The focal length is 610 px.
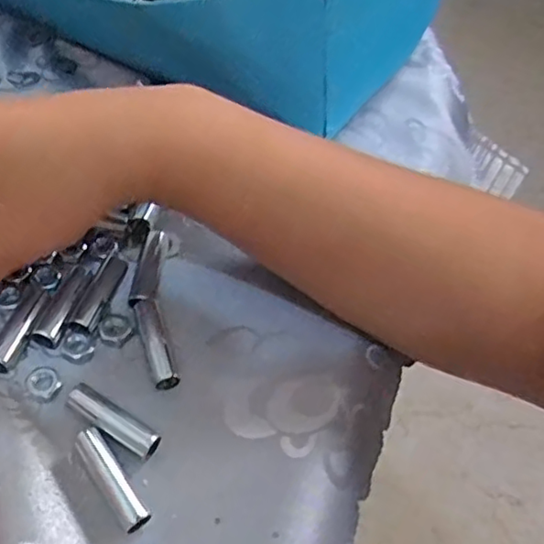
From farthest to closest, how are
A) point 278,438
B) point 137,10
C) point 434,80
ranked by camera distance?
point 434,80 → point 137,10 → point 278,438

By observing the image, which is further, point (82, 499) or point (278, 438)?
point (278, 438)

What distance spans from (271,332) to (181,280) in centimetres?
4.8

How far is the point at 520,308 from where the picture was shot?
26.3cm

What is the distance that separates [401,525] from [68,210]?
3.114 feet

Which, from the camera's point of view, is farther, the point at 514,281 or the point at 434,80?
the point at 434,80

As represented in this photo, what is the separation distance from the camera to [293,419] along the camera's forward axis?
0.824 feet

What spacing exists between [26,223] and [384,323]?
0.152m

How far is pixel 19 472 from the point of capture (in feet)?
0.705

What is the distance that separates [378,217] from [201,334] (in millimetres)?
90

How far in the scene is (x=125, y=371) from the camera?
0.835 ft

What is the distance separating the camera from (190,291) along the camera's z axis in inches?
11.06

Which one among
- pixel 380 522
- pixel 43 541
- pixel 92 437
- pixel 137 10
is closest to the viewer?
pixel 43 541

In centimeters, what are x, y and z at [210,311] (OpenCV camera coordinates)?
(-2.8, 1.8, 27.7)

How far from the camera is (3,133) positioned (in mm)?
212

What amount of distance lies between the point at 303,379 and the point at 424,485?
857mm

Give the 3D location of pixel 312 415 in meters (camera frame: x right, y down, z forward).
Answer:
(0.016, 0.058, 0.254)

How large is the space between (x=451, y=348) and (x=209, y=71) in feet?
0.580

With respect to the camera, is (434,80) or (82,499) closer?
(82,499)

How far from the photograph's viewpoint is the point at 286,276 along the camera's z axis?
0.266m

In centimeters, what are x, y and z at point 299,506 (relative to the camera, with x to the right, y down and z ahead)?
(1.0, 8.7, 23.4)

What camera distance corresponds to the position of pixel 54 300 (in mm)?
264

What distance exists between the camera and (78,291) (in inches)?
10.55
